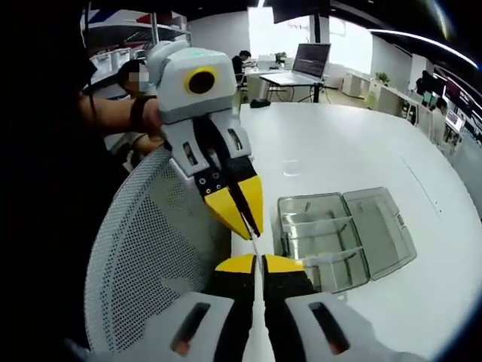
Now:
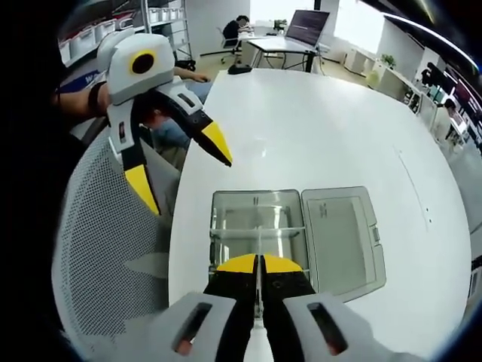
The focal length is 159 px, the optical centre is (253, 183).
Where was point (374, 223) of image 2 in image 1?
[397, 212]
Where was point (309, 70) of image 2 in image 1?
[317, 100]
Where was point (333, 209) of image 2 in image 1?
[365, 205]
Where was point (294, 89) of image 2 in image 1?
[312, 119]
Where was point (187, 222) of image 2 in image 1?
hidden
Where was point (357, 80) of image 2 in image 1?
[357, 103]
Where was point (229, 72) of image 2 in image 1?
[251, 106]
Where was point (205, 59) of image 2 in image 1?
hidden
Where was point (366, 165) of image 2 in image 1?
[381, 174]
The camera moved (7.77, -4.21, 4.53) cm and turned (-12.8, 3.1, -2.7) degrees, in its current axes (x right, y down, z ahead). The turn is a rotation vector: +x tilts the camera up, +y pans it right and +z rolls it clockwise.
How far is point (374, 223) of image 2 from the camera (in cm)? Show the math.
Same point in image 1: (397, 212)
Lens distortion: too large to triangulate
Depth ~ 18.2 cm
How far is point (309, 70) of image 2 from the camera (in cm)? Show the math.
Same point in image 1: (317, 100)
Lens distortion: too large to triangulate
Depth ~ 70.7 cm
